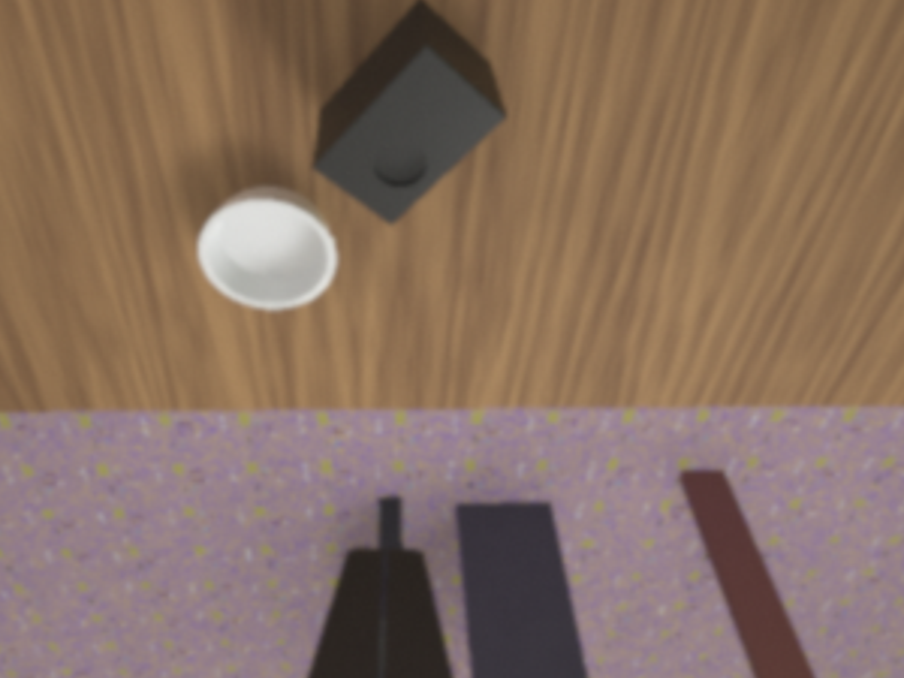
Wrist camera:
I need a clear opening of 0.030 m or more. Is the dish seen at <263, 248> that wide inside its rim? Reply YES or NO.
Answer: YES.
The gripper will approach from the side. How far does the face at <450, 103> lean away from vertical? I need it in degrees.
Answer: 90
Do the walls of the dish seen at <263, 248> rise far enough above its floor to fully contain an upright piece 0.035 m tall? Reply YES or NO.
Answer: NO.
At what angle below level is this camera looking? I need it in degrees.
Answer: 47
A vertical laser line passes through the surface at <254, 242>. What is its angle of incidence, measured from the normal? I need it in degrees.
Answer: 0
